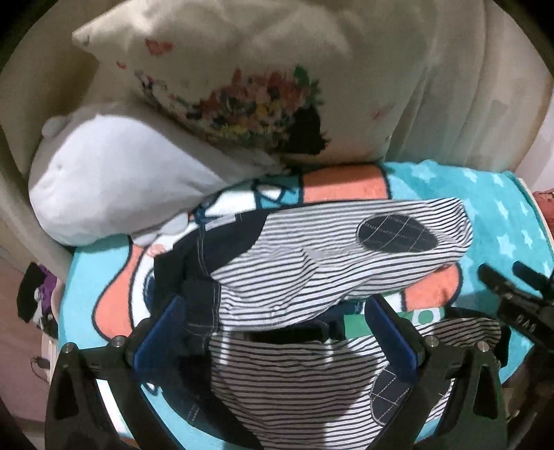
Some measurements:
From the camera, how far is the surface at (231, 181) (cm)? 28.1 cm.
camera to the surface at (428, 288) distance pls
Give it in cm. 20.8 cm.
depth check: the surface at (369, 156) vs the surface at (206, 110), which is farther The surface at (369, 156).
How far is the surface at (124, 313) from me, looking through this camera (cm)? 22.6 cm.
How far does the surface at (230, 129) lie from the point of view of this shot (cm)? 20.1 cm.
